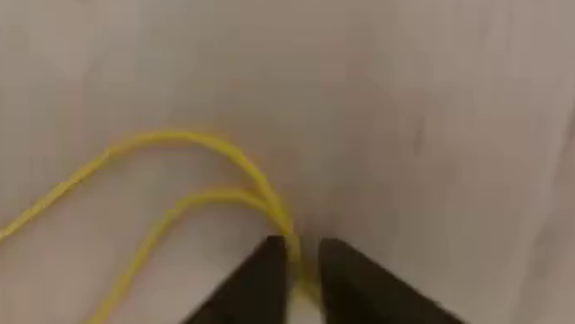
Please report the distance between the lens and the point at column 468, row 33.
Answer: 9.6 centimetres
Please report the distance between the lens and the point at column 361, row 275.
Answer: 8.6 centimetres
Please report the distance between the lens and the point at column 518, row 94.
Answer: 9.9 centimetres
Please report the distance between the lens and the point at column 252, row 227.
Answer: 10.6 centimetres
